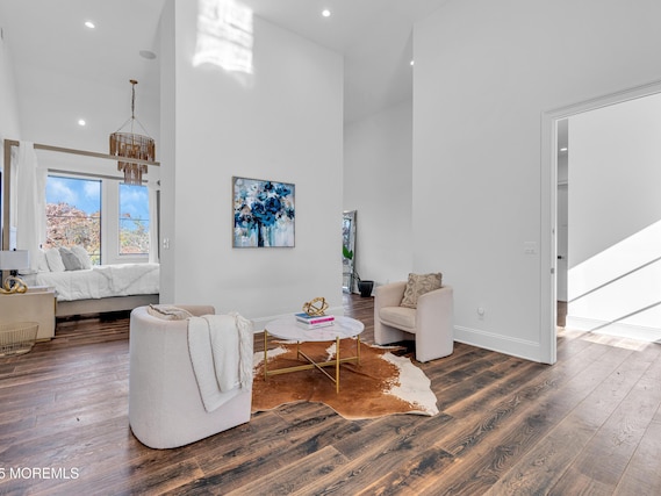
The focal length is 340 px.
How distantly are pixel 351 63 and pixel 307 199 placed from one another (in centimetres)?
251

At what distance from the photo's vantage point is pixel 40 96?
6025 mm

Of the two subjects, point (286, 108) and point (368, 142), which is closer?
point (286, 108)

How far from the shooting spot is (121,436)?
2.09 meters

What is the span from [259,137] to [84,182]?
4.67 m

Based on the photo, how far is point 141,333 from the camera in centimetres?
198

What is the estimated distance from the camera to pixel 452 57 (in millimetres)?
4111

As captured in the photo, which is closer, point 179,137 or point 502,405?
point 502,405

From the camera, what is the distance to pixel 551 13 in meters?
3.26

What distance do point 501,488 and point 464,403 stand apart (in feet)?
2.84

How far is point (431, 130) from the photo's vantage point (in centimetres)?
432

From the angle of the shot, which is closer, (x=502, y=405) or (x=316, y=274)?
(x=502, y=405)

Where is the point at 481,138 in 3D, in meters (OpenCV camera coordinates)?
(1.69, -1.23, 3.82)

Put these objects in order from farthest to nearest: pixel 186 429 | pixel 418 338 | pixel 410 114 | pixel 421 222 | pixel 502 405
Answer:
pixel 410 114 > pixel 421 222 > pixel 418 338 > pixel 502 405 > pixel 186 429

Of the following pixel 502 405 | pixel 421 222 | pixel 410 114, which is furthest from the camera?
pixel 410 114

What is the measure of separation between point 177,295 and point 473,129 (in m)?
3.86

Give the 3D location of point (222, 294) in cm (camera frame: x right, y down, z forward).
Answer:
(-132, 57, 421)

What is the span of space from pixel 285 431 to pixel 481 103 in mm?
3792

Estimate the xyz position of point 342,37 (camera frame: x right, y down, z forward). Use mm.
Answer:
(166, -3000, 4876)

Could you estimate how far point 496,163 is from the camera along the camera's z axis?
3.68 m

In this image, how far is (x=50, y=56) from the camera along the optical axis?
5427 mm

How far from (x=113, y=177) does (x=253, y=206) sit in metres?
4.30

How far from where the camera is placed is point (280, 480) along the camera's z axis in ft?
5.51
